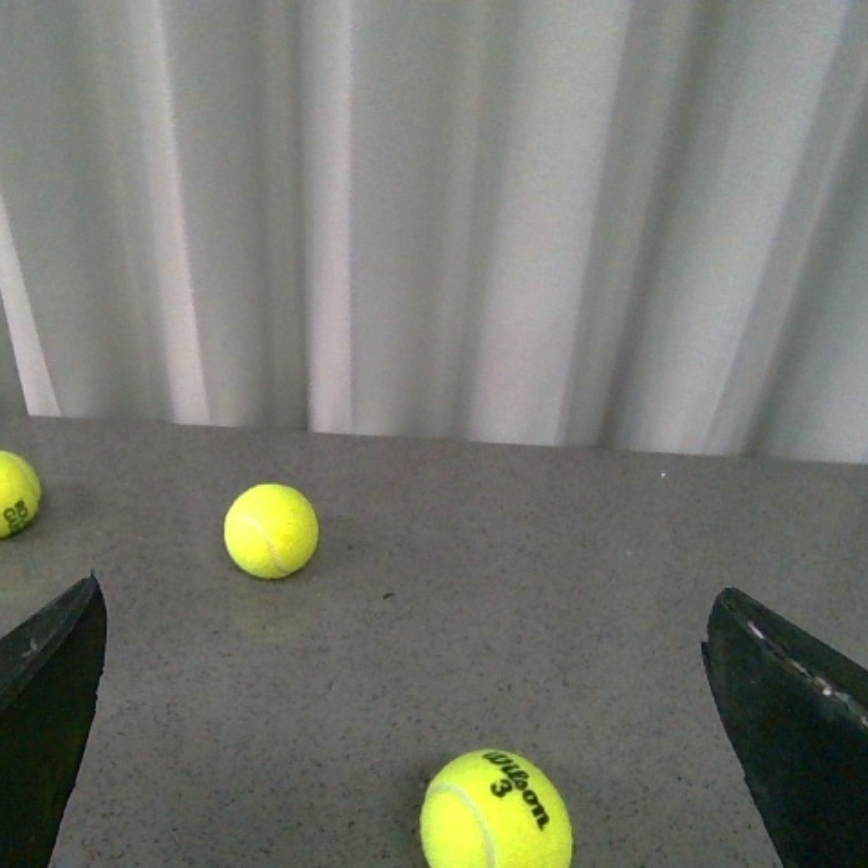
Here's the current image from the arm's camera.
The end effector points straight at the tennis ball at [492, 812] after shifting 2.3 inches to the right and 8.8 inches down.
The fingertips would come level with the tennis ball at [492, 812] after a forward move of 4.4 inches.
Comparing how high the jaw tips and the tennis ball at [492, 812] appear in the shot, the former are higher.
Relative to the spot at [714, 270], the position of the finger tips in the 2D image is lower.
